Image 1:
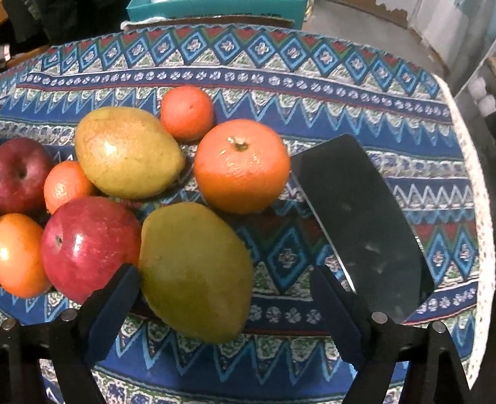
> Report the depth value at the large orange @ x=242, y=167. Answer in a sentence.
The camera depth at the large orange @ x=242, y=167 is 13.5 centimeters.
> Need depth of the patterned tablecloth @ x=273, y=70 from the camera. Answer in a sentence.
The camera depth at the patterned tablecloth @ x=273, y=70 is 21.6 centimeters.
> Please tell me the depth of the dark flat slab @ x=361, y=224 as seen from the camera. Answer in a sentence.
The dark flat slab @ x=361, y=224 has a depth from the camera of 16.5 centimeters.
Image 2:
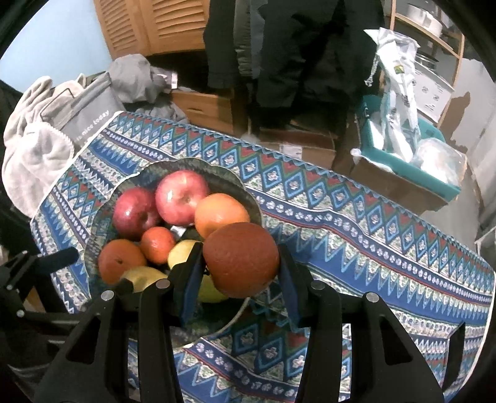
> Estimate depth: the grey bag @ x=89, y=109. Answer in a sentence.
From the lens, the grey bag @ x=89, y=109 is about 34.8 centimeters away.
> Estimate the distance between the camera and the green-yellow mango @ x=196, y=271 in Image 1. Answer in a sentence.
In camera coordinates, the green-yellow mango @ x=196, y=271 in Image 1 has a depth of 10.4 centimeters.
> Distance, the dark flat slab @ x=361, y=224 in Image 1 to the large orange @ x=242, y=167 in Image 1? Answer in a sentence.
The straight-line distance between the dark flat slab @ x=361, y=224 in Image 1 and the large orange @ x=242, y=167 in Image 1 is 10.1 centimeters.
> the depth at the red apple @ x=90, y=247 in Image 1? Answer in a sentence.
Relative to the camera, the red apple @ x=90, y=247 in Image 1 sits at a depth of 10.2 centimeters.
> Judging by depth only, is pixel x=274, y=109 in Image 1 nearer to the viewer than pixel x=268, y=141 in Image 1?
no
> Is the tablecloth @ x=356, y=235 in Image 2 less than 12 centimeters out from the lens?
no
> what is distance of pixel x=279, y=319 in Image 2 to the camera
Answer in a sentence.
Pixel x=279, y=319 in Image 2 appears at a camera distance of 16.3 centimeters.
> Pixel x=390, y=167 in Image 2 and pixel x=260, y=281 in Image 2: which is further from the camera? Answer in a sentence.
Depth comparison of pixel x=390, y=167 in Image 2 and pixel x=260, y=281 in Image 2: the farther is pixel x=390, y=167 in Image 2.
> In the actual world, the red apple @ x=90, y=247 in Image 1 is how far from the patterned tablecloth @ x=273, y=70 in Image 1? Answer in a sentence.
The actual distance between the red apple @ x=90, y=247 in Image 1 and the patterned tablecloth @ x=273, y=70 in Image 1 is close to 22.3 centimeters.
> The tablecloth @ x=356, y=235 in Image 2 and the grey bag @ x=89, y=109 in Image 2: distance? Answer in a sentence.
A straight line from the tablecloth @ x=356, y=235 in Image 2 to the grey bag @ x=89, y=109 in Image 2 would be 63.3 centimeters long.
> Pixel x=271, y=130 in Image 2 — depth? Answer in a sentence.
Relative to the camera, pixel x=271, y=130 in Image 2 sits at a depth of 66.2 centimeters.
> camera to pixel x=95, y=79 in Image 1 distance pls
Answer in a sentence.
The photo places pixel x=95, y=79 in Image 1 at a depth of 20.7 centimeters.
